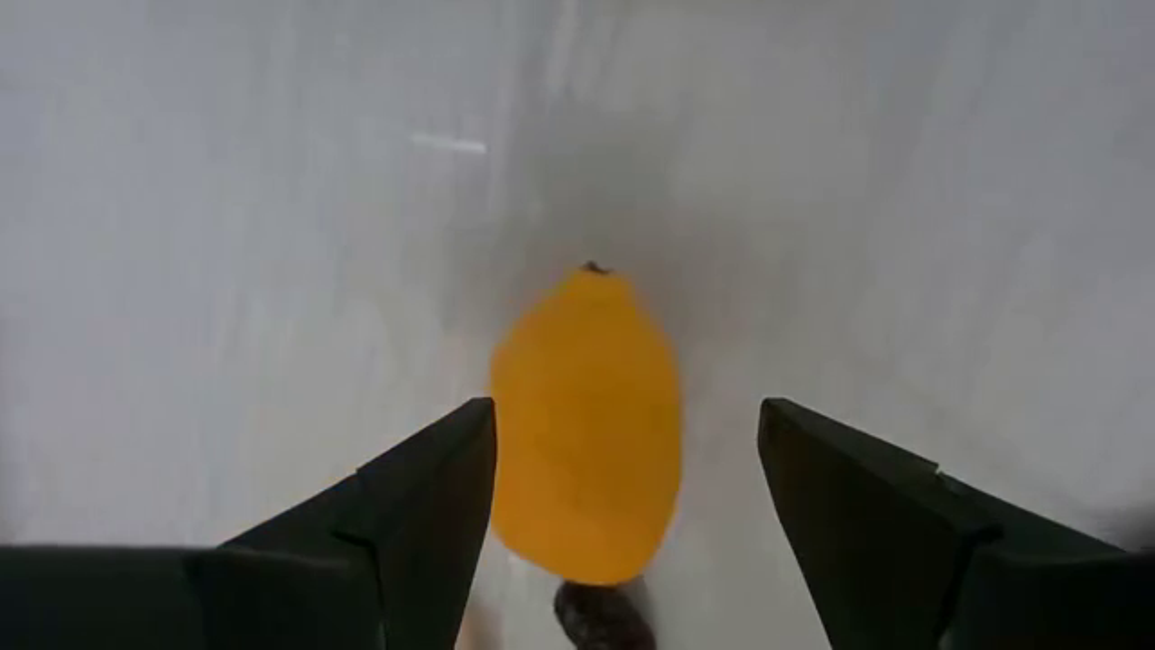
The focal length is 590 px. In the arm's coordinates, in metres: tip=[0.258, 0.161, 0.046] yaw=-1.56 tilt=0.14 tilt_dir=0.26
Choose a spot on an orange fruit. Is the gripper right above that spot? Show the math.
Orange fruit: at (587, 425)
Where the gripper would land: (633, 415)
Error right in the image ≈ -0.009 m
Error up in the image ≈ -0.001 m
Image right, in the arm's axes = (cos(yaw), sin(yaw)) = (cos(-1.56), sin(-1.56)) = (0.011, -1.000)
Image up, in the arm's axes = (-sin(yaw), cos(yaw)) = (1.000, 0.011)
Move = error right · image right + error up · image up = -0.009 · (0.011, -1.000) + (-0.001) · (1.000, 0.011) = (-0.001, 0.009) m
Goal = tip + move = (0.258, 0.161) + (-0.001, 0.009) = (0.257, 0.170) m
Distance to move = √((-0.001)² + 0.009²) = 0.009 m
Lined up (within 0.02 m)? 0.009 < 0.02, so yes
